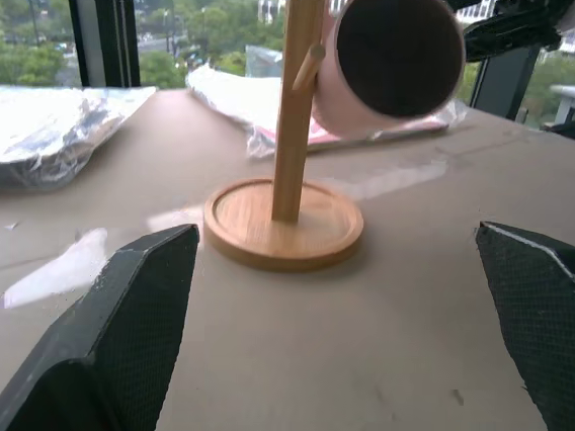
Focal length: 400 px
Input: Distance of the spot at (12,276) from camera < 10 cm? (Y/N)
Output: N
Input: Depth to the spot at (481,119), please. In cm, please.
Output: Roughly 68.6 cm
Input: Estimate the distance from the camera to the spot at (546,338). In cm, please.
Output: Roughly 7.2 cm
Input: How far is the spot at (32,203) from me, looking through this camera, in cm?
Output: Roughly 32.2 cm
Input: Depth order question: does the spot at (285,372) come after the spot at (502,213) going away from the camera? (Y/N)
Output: N
